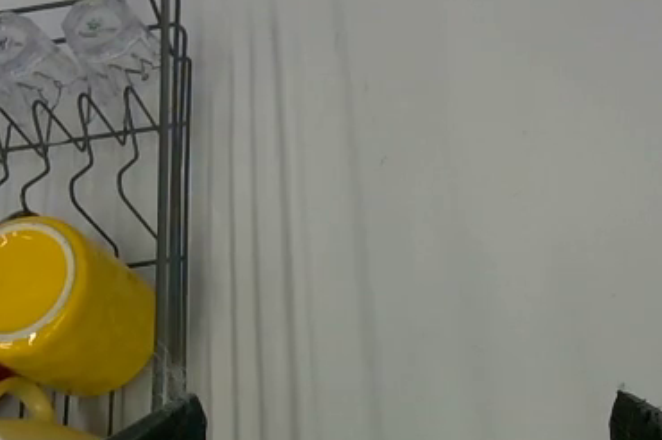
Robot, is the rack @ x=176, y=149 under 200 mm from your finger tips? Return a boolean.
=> False
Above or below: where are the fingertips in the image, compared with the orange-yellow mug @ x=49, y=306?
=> Below
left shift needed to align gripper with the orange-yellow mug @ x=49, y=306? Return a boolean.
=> True
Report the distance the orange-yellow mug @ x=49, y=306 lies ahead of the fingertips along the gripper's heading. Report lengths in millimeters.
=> About 158 mm
